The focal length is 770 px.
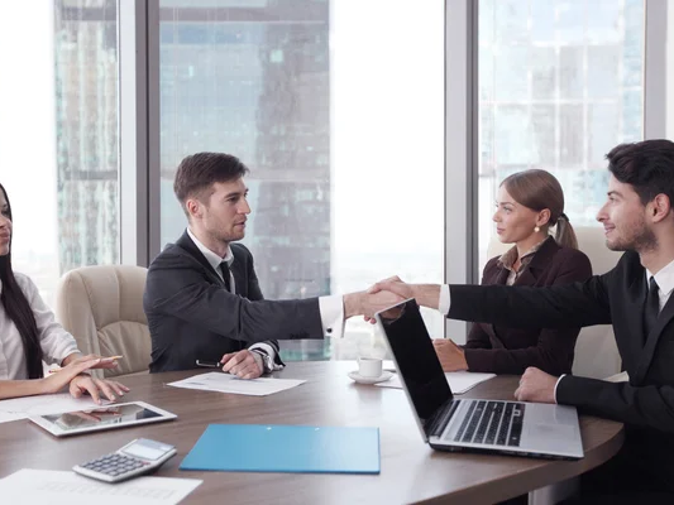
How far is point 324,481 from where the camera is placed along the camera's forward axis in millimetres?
1287

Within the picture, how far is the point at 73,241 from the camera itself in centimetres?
381

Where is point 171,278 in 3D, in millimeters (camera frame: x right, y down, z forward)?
(-536, 84, 2497)

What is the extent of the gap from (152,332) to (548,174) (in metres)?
1.59

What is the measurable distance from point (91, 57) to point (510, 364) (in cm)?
260

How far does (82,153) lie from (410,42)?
1.71 metres

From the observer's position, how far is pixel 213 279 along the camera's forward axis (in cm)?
262

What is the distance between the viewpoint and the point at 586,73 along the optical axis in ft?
12.3

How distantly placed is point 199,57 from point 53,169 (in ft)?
2.98

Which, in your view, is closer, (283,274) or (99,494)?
(99,494)

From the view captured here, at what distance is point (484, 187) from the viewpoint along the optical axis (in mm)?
3845

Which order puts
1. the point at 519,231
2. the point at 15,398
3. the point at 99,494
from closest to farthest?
the point at 99,494, the point at 15,398, the point at 519,231

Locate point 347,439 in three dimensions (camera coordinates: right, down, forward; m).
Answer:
(0.02, 0.37, 1.54)

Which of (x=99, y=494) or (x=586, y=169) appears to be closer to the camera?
(x=99, y=494)

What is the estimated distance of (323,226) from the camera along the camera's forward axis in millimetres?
3951

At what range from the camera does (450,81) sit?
3.77 m

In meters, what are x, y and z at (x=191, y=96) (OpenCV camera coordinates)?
(-0.73, -0.79, 3.90)

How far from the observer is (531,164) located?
3.80 metres

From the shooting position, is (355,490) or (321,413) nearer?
(355,490)

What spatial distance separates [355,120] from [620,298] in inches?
81.8

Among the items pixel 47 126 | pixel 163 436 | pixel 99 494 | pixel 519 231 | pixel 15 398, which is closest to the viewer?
pixel 99 494

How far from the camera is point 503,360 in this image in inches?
93.1

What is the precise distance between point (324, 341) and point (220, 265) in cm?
139
